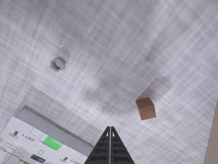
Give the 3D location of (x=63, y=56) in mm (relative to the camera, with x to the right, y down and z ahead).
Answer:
(-51, -28, 111)

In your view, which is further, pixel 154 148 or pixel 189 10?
pixel 154 148

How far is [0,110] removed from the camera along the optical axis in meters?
0.138

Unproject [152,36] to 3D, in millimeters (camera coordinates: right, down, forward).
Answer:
(45, -47, 103)

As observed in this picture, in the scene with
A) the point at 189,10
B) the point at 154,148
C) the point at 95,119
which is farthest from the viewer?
the point at 154,148

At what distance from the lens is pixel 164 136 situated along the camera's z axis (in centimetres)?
15.3

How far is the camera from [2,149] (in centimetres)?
14.0

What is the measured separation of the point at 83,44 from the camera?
10.6 cm

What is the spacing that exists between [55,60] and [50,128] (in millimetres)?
96

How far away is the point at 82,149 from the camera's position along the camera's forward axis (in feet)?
0.492

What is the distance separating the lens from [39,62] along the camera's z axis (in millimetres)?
114

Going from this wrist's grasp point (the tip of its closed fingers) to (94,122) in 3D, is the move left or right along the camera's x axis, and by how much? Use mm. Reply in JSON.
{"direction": "left", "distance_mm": 23}

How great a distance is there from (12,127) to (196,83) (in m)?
0.232

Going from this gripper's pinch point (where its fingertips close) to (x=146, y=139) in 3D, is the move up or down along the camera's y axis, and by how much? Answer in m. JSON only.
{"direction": "down", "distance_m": 0.042}

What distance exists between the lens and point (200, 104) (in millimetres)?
132

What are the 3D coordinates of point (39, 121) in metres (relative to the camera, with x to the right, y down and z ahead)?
(-0.094, 0.054, 0.136)

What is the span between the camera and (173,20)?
0.320 ft

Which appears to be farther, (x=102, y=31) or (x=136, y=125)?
(x=136, y=125)

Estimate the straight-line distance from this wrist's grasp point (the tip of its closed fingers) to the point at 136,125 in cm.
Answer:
6.1

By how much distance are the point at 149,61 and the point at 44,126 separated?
0.158m

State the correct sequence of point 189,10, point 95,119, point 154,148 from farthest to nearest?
1. point 154,148
2. point 95,119
3. point 189,10

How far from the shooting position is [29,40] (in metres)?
0.105

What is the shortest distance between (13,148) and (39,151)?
0.035m

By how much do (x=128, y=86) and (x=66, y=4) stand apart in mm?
104

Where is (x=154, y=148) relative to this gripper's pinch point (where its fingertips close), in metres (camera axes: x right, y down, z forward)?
(0.073, 0.060, 0.061)

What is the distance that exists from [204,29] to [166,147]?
16.9 centimetres
